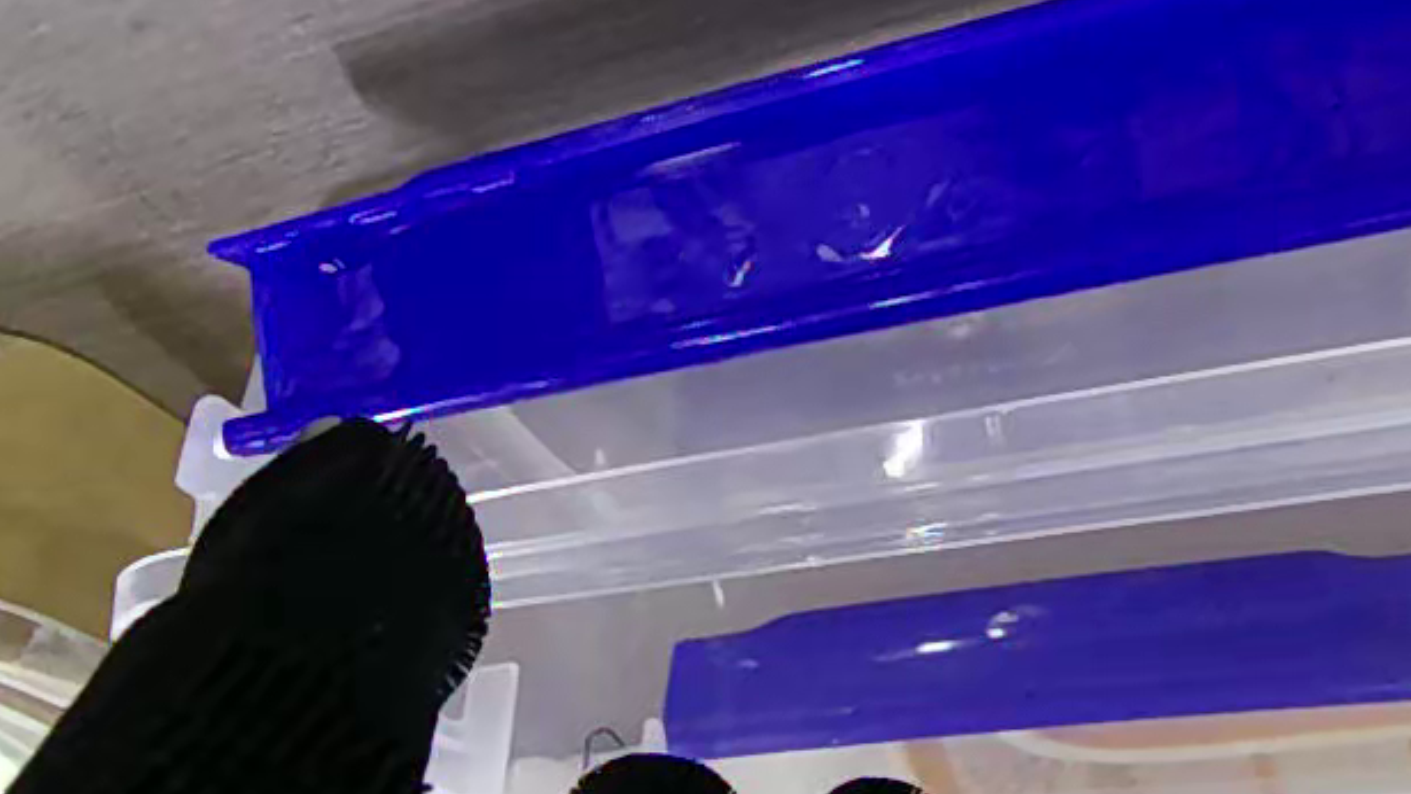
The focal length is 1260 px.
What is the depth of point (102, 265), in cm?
18.9
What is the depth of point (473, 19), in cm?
14.3
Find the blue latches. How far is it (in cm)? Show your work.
Location: (1022, 150)
Edge pixels: (966, 23), (1028, 301)
Span in pixels = √((1028 − 966)² + (301 − 23)²) = 285 px
Real span ≈ 2.5 cm
Depth = focal length × real span / span in pixels = 1260 × 2.5 / 285 = 11.1 cm
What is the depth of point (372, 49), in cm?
14.8
